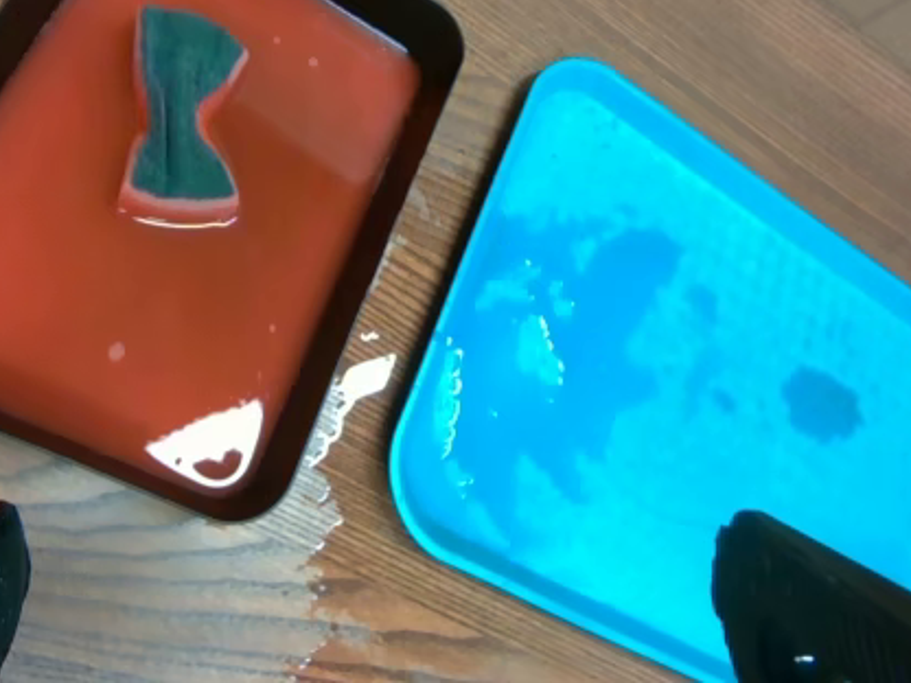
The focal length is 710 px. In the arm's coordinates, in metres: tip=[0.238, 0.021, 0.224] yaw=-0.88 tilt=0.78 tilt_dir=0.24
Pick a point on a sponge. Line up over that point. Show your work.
Sponge: pixel (178, 182)
Spot straight below the gripper: (157, 481)
Gap right in the image: about -0.003 m
Gap up in the image: about 0.123 m
Image right, in the arm's axes = (cos(yaw), sin(yaw)) = (cos(-0.88), sin(-0.88)) = (0.637, -0.771)
Image up, in the arm's axes = (-sin(yaw), cos(yaw)) = (0.771, 0.637)
Move = gap right * image right + gap up * image up = -0.003 * (0.637, -0.771) + 0.123 * (0.771, 0.637) = (0.093, 0.081) m
New position = tip + move = (0.238, 0.021) + (0.093, 0.081) = (0.331, 0.102) m
Length of the move = sqrt(0.093^2 + 0.081^2) = 0.123 m
Lined up before the move (within 0.02 m)? 0.123 >= 0.02, so no
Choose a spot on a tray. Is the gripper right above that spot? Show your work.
Tray: pixel (688, 368)
Spot straight below the gripper: (157, 481)
Gap right in the image: about 0.302 m
Gap up in the image: about 0.063 m
Image right, in the arm's axes = (cos(yaw), sin(yaw)) = (cos(-0.88), sin(-0.88)) = (0.637, -0.771)
Image up, in the arm's axes = (-sin(yaw), cos(yaw)) = (0.771, 0.637)
Move = gap right * image right + gap up * image up = 0.302 * (0.637, -0.771) + 0.063 * (0.771, 0.637) = (0.241, -0.193) m
New position = tip + move = (0.238, 0.021) + (0.241, -0.193) = (0.479, -0.172) m
Length of the move = sqrt(0.241^2 + (-0.193)^2) = 0.309 m
Lined up (within 0.02 m)? 0.309 >= 0.02, so no
